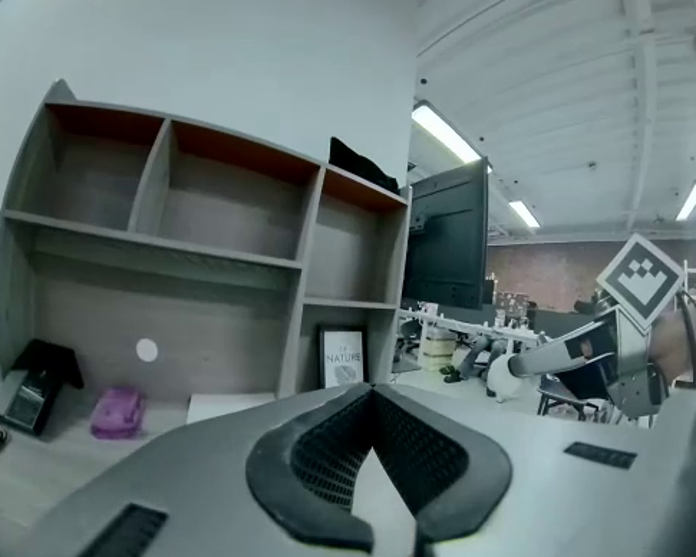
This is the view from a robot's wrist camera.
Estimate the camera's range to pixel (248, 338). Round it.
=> about 0.5 m
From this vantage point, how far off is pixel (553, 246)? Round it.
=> about 3.5 m
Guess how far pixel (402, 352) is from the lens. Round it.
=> about 3.7 m
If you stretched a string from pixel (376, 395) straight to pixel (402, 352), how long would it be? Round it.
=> about 3.9 m
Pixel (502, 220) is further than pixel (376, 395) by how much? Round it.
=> about 3.6 m
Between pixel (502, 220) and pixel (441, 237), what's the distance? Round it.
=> about 4.0 m
